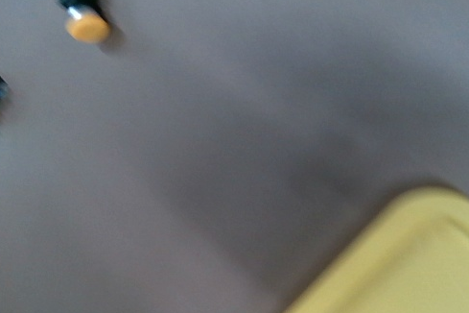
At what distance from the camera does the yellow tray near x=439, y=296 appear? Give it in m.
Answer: Around 0.280 meters.
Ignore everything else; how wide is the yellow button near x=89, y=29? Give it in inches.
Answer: Around 1.2 inches.
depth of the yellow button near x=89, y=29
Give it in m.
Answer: Around 0.377 meters.
